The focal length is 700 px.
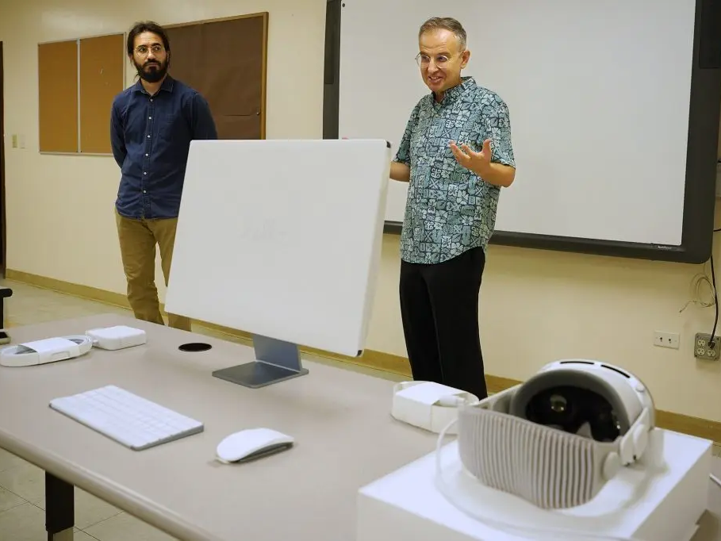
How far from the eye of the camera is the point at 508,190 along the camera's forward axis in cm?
307

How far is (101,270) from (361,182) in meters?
4.43

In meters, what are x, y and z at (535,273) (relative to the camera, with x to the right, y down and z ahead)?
(0.78, 0.01, 3.09)

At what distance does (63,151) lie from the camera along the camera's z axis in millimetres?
5355

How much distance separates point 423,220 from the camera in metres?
2.22

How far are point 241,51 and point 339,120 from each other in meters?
0.93

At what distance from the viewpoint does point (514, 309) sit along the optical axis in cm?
317

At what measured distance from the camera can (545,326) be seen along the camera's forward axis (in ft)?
10.1

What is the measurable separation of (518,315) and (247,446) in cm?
236

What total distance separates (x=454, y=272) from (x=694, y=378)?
48.3 inches

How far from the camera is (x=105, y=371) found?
1.37 m

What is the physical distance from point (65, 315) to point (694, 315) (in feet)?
12.5

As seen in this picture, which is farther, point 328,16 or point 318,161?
point 328,16

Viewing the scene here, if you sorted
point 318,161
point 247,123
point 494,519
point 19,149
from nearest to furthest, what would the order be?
point 494,519 → point 318,161 → point 247,123 → point 19,149

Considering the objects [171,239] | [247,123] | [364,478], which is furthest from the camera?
[247,123]

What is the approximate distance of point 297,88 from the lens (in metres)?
3.90

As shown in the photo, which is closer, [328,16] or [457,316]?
[457,316]

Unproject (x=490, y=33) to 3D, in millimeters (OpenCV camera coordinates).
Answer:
(566, -1030, 3033)

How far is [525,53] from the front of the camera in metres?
2.94

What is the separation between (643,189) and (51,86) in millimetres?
4520

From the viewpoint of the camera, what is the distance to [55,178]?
216 inches

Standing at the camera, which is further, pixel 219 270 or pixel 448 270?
pixel 448 270

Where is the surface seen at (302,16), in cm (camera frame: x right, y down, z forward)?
(-32, -139, 383)
